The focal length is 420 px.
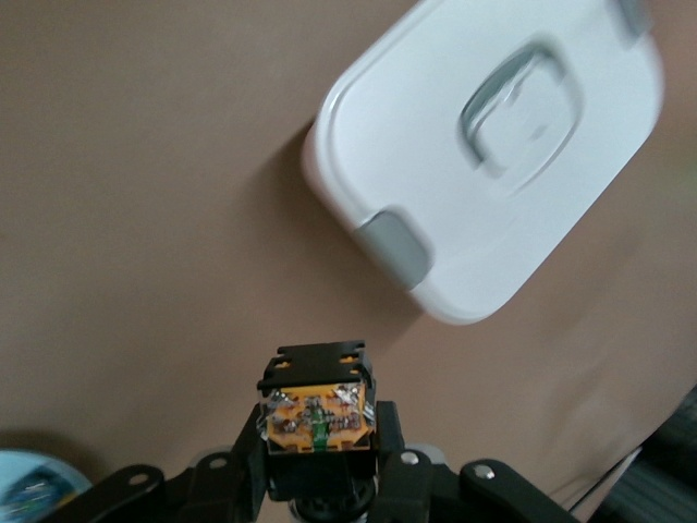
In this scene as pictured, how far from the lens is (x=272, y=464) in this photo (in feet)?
0.425

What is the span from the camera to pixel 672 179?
0.702 m

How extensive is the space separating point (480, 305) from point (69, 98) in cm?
40.4

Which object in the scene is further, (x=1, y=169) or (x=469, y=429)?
(x=469, y=429)

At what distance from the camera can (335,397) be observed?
12.6cm

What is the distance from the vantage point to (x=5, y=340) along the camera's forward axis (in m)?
0.368

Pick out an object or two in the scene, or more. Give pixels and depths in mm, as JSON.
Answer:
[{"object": "white lidded box", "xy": [490, 162], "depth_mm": 367}]

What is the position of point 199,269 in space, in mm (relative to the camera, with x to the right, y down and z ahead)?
(-153, 4, 424)

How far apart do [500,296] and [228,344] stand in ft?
0.916

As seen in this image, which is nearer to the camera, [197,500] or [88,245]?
[197,500]

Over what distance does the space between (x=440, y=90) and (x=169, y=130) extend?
0.251 metres

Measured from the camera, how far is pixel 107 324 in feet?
1.306

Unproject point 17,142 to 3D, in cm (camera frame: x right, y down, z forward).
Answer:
(-28.2, -10.5, 35.3)

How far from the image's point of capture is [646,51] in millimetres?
423

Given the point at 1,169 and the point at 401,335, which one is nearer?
the point at 1,169

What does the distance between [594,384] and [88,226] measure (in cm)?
74.5

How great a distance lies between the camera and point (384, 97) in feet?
1.048

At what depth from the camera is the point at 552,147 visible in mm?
393
